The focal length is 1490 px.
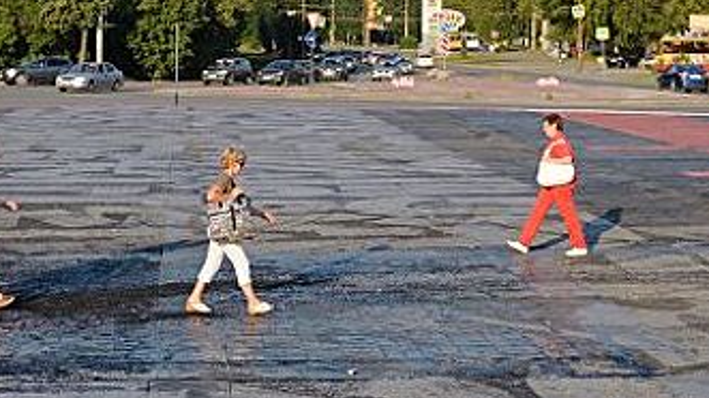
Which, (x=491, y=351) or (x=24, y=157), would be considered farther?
(x=24, y=157)

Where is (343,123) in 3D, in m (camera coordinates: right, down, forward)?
(-0.28, -1.99, 39.10)

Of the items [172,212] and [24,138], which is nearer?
[172,212]

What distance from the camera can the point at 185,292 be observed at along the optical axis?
13.2 metres

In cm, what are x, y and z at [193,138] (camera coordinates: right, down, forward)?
(-346, -132, 3207)

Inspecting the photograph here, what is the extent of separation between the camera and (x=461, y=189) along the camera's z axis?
22.0 m

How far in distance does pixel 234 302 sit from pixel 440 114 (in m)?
31.0

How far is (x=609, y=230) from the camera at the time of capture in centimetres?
1748

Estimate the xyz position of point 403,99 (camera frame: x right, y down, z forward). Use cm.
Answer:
(180, -364, 5461)

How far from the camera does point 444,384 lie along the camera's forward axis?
9.61 metres

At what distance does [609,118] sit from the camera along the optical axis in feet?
135

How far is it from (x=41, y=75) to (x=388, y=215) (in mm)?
54986

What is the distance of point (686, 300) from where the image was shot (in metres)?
13.0

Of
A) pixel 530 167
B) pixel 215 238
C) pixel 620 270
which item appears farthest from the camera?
pixel 530 167

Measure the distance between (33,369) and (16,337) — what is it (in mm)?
1227

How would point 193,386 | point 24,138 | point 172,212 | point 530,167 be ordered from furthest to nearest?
point 24,138, point 530,167, point 172,212, point 193,386

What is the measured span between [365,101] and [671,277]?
3918 cm

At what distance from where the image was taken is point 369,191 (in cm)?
2164

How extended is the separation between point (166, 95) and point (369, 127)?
21.8 metres

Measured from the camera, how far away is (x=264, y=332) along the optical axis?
1131 centimetres

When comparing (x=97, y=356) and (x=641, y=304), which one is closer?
(x=97, y=356)

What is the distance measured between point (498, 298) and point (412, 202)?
740 centimetres

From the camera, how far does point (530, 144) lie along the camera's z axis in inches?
1226
